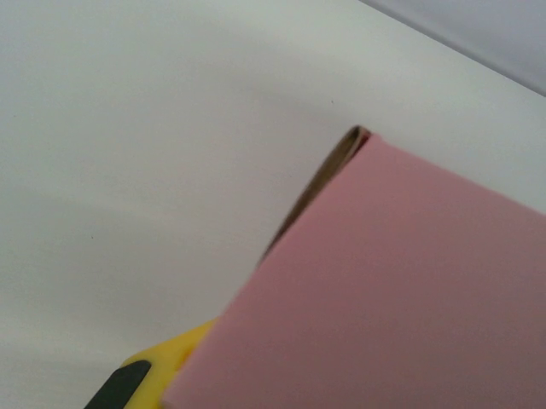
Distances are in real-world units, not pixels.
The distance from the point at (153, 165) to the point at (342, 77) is 8.6 in.
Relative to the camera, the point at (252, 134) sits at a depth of 11.9 in.
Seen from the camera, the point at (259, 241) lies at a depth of 11.0 in.
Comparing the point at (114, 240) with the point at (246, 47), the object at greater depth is the point at (246, 47).
